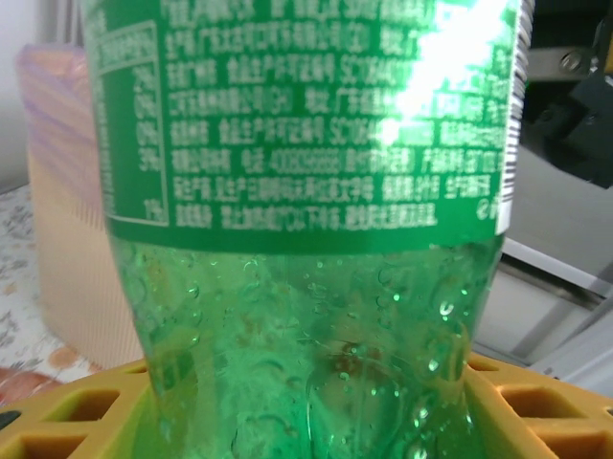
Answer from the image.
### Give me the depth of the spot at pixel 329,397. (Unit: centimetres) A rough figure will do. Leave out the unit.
6

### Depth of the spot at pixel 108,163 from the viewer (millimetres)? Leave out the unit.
64

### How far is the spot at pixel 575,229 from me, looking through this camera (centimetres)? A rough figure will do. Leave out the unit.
67

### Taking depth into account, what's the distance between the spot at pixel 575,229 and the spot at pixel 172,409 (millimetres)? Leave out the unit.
792

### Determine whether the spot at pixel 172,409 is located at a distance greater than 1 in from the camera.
yes

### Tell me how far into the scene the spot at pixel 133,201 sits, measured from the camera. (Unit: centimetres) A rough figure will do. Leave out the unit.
6

